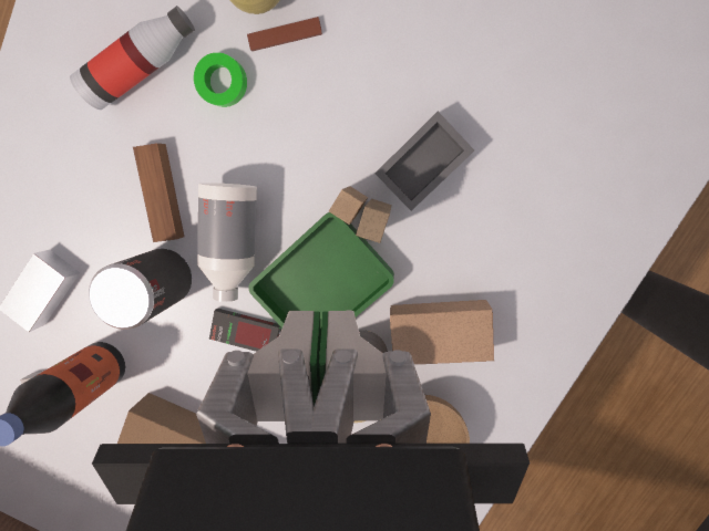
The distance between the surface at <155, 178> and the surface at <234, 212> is 120mm.
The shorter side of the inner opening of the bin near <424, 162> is 43mm.
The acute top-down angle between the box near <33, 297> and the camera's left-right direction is 51°.
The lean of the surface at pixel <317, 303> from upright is 90°.
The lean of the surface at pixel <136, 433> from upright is 90°.
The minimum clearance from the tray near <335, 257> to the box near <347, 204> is 6mm.
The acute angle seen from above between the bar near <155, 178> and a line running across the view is 82°.
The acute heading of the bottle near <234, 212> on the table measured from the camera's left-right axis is 86°.
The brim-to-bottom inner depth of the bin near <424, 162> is 24mm.
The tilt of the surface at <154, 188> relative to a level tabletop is 0°.
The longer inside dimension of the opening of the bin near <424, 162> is 80mm.
